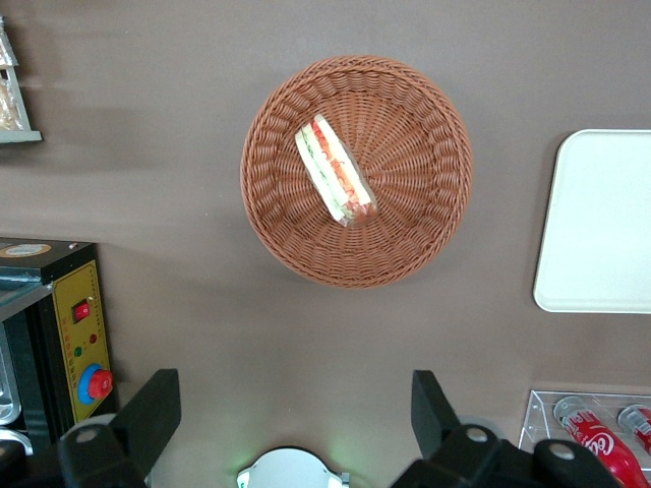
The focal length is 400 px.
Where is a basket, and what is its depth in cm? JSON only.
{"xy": [401, 127], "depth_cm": 51.6}
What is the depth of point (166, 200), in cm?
57.1
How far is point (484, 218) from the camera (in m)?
0.56
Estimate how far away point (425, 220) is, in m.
0.55
